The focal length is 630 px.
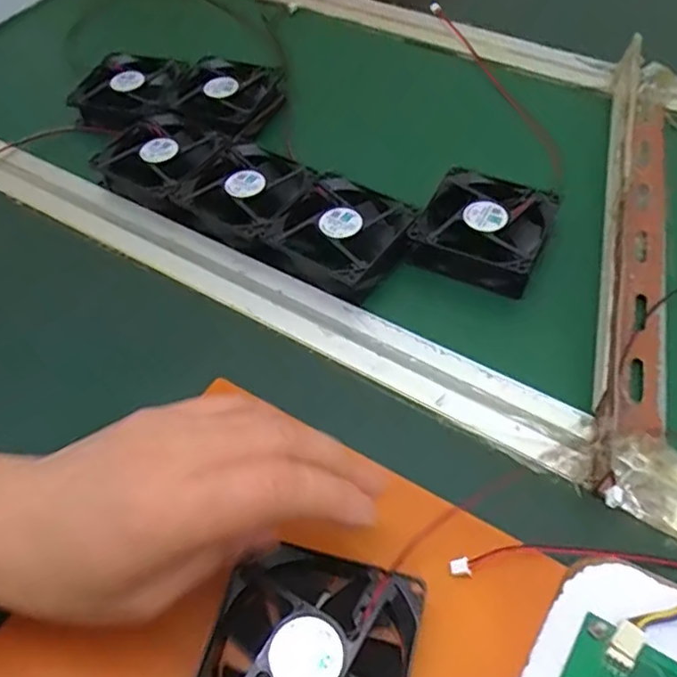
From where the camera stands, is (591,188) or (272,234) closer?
(272,234)

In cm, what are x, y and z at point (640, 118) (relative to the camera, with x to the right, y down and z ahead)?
(23.4, -17.0, 50.1)

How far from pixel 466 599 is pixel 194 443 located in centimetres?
14.5

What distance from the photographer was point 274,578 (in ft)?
0.889

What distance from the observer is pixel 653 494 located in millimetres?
321

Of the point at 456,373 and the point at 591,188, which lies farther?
the point at 591,188

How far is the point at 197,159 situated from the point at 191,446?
318 millimetres

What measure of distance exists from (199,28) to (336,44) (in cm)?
29.5

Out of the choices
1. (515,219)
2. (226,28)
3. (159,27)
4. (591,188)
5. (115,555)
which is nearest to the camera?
(115,555)

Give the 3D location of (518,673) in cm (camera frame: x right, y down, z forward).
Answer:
(7.5, 14.0, 26.3)

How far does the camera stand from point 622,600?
278 mm

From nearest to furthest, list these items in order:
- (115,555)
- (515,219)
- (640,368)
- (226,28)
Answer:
(115,555) < (640,368) < (515,219) < (226,28)

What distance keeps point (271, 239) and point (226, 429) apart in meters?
0.221

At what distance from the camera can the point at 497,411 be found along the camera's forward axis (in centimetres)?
35.9

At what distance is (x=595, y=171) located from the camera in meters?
0.482

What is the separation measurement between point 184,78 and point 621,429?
1.431 ft

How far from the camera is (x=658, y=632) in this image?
267mm

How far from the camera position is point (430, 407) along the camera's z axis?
35.6 centimetres

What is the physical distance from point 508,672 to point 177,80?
1.626 ft

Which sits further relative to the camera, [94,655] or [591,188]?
[591,188]

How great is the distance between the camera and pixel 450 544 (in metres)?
0.282

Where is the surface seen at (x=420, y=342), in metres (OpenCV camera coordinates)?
(0.050, 0.003, 0.389)

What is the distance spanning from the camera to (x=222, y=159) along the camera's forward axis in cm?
47.2
